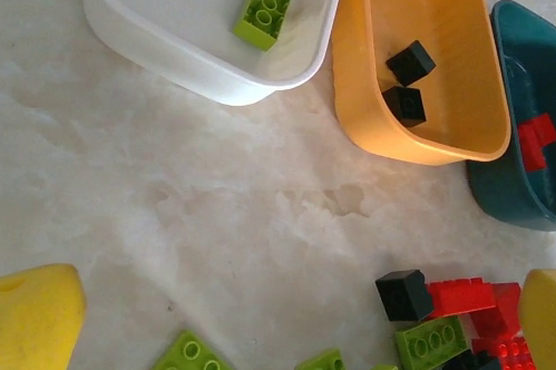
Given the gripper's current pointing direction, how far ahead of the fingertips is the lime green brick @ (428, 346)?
15.6 cm
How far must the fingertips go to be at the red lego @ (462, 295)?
29.3 cm
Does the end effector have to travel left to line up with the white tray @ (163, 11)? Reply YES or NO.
YES
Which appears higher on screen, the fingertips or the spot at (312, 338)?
The fingertips
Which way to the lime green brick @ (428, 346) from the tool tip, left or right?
Right
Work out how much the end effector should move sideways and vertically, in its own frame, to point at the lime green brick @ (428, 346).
Right 9.7 cm and down 22.1 cm
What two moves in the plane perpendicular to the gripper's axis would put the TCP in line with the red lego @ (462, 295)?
Right 12.6 cm and down 19.4 cm
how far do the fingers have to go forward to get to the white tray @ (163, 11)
25.3 cm
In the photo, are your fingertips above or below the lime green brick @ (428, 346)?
Above
